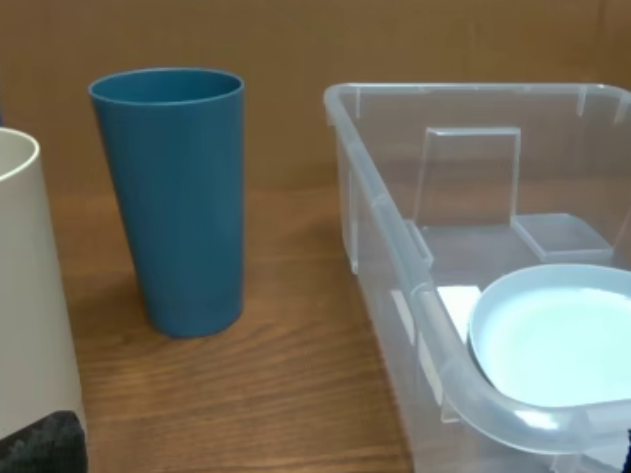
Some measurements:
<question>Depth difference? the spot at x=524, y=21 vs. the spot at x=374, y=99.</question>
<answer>9.2 cm</answer>
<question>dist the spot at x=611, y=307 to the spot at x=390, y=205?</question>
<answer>21.4 cm</answer>
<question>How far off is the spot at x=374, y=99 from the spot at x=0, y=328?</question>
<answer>33.1 cm</answer>
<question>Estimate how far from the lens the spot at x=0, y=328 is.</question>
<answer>23.0 cm</answer>
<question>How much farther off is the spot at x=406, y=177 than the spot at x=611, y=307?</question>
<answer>12.9 cm</answer>
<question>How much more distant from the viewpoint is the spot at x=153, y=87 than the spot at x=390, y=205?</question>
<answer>10.2 cm</answer>
